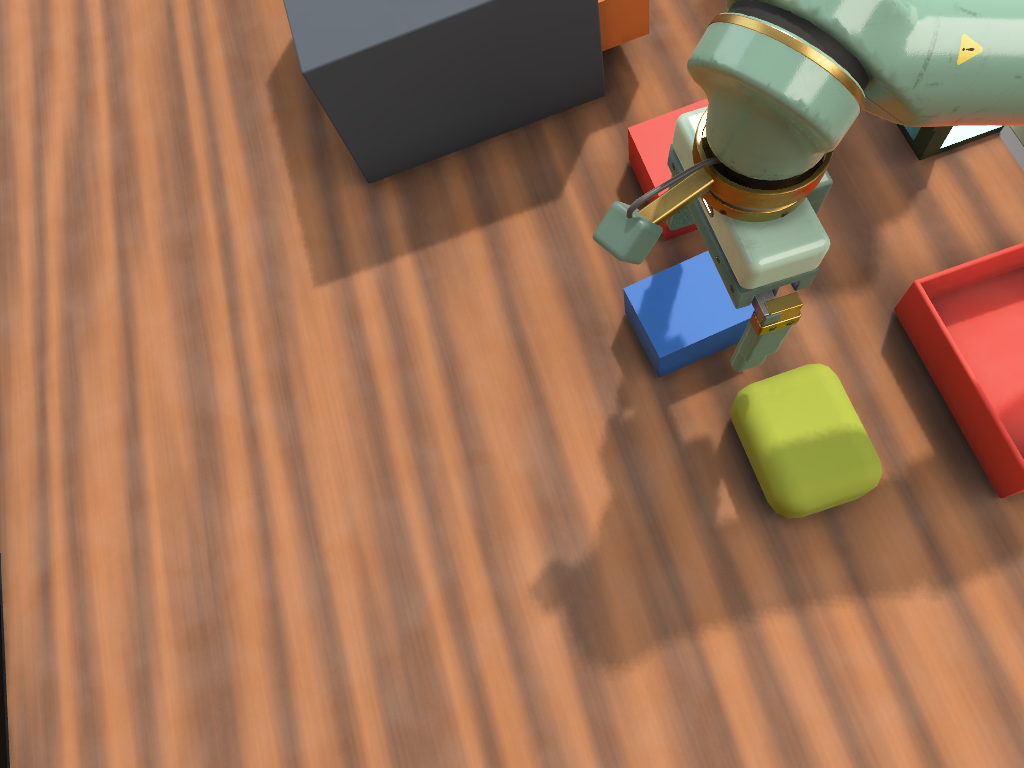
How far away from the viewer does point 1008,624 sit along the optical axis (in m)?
0.505

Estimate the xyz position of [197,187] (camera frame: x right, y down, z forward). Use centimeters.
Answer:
(-31.6, -19.8, 75.0)

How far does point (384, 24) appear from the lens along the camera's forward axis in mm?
578

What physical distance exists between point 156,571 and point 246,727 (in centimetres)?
15.1

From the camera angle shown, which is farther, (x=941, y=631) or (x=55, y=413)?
(x=55, y=413)

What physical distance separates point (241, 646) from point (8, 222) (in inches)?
20.59

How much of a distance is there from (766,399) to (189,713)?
0.498 metres

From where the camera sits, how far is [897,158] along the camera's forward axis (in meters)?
0.631

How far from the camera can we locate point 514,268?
2.162 ft

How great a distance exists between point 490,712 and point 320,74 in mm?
500

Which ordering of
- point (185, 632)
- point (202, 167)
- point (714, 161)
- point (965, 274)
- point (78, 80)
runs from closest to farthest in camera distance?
point (714, 161), point (965, 274), point (185, 632), point (202, 167), point (78, 80)

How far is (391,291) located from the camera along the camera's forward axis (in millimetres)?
673

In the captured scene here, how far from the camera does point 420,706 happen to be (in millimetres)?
552

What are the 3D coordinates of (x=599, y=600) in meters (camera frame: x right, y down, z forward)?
(0.065, 0.161, 0.555)

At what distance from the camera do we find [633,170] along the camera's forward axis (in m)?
0.671

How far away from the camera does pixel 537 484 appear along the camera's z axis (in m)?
0.592

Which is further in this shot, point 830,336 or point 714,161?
point 830,336

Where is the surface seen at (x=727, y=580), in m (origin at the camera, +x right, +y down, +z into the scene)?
(0.157, 0.143, 0.545)

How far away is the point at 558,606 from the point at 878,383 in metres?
0.298

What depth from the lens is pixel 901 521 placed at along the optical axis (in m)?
0.538

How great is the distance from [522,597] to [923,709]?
0.281m

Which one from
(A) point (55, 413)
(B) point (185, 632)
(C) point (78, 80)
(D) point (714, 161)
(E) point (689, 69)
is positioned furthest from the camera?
(C) point (78, 80)

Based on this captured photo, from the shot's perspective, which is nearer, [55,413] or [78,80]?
[55,413]
